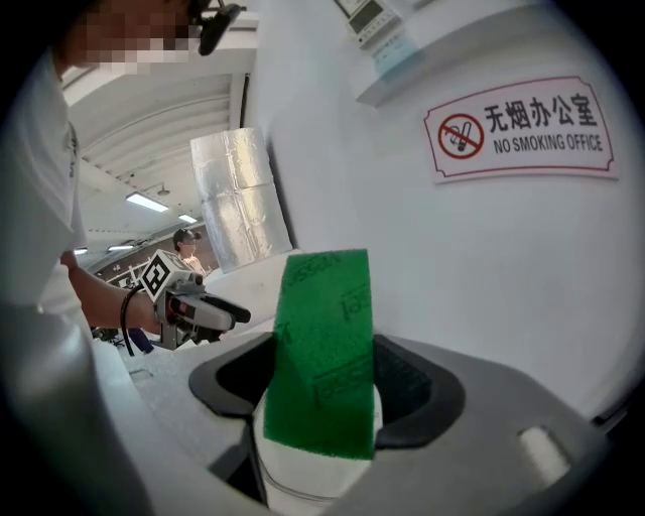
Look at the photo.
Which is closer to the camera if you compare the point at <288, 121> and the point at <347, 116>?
The point at <347, 116>
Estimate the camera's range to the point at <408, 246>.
Around 0.268 m
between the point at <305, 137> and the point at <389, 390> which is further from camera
The point at <305, 137>
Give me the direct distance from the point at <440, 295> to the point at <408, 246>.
Around 0.109 m
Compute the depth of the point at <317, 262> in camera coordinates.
Around 0.113 m
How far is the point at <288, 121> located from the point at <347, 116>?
Around 0.355 m
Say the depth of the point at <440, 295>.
Around 0.229 m
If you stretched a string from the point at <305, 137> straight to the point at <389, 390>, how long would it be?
Around 0.597 m
